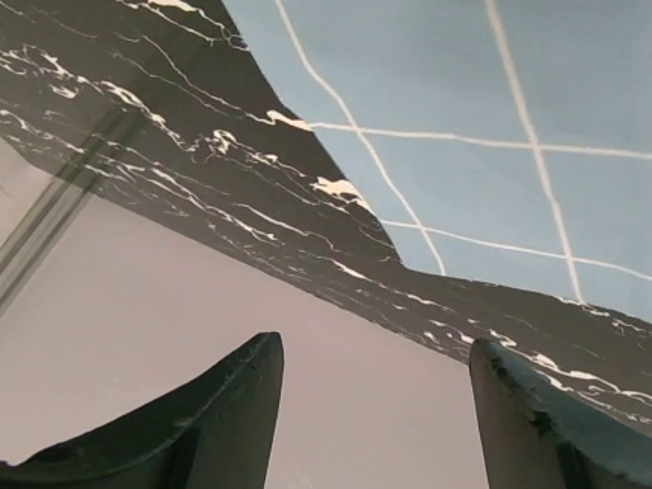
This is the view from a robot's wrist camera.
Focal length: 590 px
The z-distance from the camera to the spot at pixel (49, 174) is 69.5 cm.
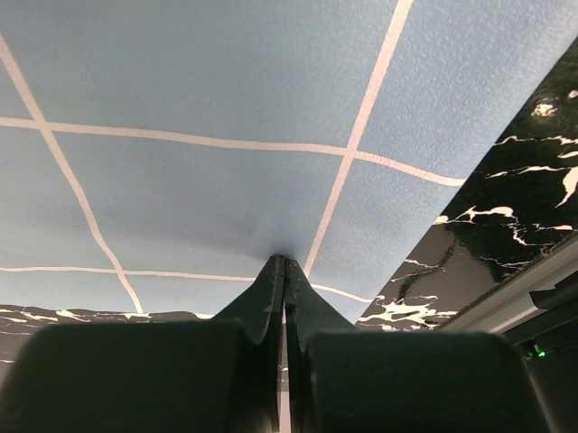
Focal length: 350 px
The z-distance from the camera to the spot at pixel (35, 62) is 8.4 cm.
